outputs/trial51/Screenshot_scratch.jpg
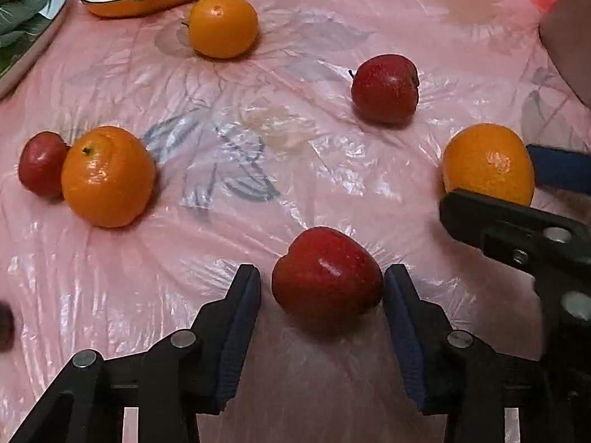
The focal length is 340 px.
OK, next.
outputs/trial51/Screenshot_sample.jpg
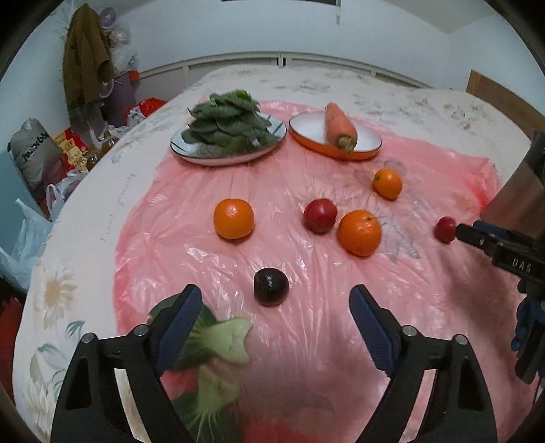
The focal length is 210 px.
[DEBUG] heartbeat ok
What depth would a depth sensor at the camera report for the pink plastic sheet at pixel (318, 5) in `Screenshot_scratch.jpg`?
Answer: Close to 20.1cm.
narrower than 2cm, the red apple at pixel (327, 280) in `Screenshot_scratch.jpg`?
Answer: Nope
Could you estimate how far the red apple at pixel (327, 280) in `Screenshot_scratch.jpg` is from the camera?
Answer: Around 9.7cm.
